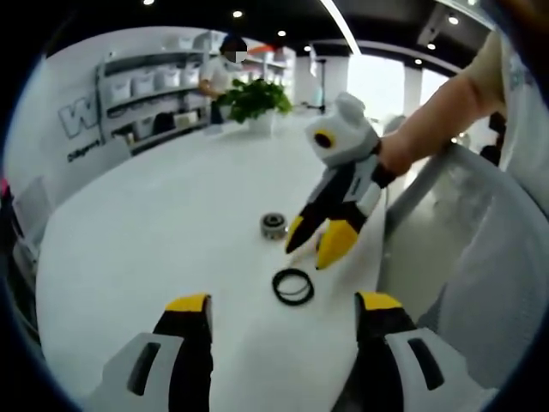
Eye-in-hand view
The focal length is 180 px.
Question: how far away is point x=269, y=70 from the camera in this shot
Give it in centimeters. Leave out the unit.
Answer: 309.0

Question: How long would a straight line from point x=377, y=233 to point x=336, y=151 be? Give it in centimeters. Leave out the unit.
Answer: 15.8

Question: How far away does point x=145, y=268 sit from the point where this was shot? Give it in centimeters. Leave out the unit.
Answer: 20.8

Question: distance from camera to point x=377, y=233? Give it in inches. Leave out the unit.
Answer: 10.5

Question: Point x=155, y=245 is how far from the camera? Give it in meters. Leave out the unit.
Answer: 0.248

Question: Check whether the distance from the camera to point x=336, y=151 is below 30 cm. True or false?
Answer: true

